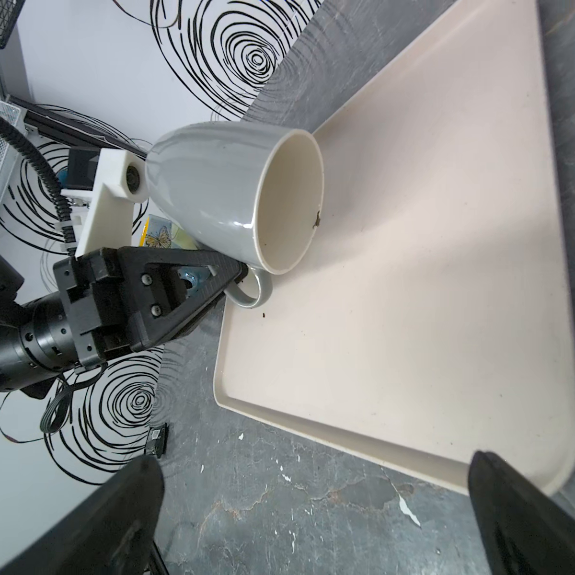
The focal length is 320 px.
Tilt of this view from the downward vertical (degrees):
61
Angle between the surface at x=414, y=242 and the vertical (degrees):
90
